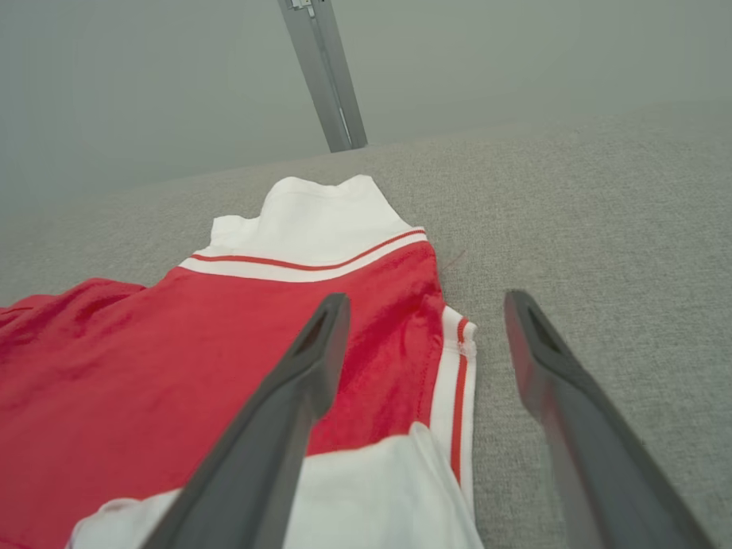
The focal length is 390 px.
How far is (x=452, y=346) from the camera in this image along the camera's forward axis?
171 millimetres

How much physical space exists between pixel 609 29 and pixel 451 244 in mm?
554

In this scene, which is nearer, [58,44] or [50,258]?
[50,258]

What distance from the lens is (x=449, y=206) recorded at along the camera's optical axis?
0.27 meters

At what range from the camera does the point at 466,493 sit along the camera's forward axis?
0.14 meters

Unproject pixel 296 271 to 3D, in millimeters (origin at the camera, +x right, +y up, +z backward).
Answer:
(-39, 2, -234)

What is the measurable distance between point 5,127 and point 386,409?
1.00 metres

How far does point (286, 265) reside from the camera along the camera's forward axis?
239 mm

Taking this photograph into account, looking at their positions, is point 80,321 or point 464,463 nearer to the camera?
point 464,463

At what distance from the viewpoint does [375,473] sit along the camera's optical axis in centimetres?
13.2

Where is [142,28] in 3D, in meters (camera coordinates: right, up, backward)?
(-0.351, 0.388, -0.641)

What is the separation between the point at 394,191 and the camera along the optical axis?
0.30 meters

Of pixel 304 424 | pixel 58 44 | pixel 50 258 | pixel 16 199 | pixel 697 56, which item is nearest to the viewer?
pixel 304 424

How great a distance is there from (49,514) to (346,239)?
186mm

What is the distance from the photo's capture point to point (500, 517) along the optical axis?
12.9 cm

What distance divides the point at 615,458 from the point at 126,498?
18.1 centimetres

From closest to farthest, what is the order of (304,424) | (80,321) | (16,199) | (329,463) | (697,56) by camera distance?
(304,424), (329,463), (80,321), (697,56), (16,199)

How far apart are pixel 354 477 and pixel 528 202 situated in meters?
0.20

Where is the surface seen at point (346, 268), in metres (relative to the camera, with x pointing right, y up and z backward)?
(-0.010, 0.003, -0.223)

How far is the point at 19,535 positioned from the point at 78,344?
97mm

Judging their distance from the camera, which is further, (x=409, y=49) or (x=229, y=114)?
(x=229, y=114)

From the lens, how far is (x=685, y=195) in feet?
0.72

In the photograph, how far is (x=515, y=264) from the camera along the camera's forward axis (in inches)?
8.20
